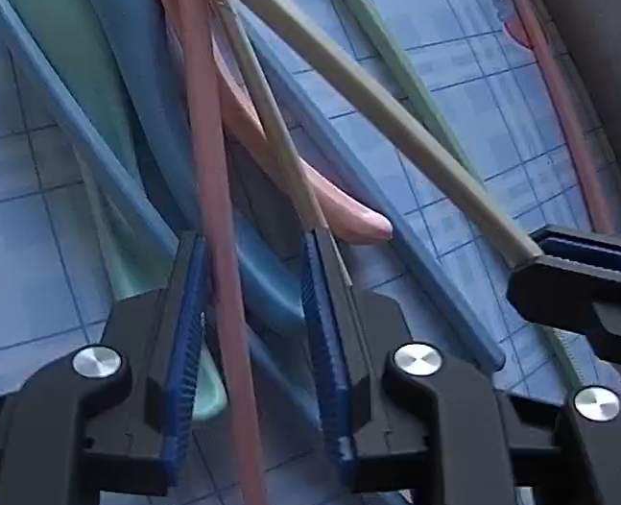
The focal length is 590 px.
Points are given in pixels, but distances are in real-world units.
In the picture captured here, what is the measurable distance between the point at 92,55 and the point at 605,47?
19.5 centimetres

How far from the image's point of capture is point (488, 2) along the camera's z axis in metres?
0.211

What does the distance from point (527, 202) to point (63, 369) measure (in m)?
0.166

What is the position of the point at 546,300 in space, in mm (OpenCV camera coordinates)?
(54, 13, 129)

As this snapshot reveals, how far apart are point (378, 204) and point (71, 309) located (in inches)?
3.49

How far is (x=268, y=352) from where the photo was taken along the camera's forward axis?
144mm

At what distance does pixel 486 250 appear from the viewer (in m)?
0.187

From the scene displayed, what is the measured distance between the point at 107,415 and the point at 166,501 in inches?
2.75

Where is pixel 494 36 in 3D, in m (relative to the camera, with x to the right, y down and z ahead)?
(0.072, -0.079, 0.209)

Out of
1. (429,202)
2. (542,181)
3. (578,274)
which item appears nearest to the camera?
(578,274)

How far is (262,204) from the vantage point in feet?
0.508

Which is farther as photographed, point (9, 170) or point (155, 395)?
point (9, 170)

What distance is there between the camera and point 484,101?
7.85 inches

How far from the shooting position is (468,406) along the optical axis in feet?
0.253

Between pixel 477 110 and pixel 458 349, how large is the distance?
82 millimetres

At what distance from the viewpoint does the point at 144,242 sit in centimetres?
13.3

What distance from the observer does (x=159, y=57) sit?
0.132 meters

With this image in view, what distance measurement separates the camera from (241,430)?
132 millimetres

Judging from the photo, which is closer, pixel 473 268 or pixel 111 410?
pixel 111 410

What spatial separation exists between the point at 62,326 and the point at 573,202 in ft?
0.588

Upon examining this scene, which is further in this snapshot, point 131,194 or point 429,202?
point 429,202

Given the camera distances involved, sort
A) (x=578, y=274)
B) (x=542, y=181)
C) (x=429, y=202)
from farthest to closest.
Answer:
(x=542, y=181) → (x=429, y=202) → (x=578, y=274)

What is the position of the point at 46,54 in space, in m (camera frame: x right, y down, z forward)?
(-0.063, -0.045, 0.126)
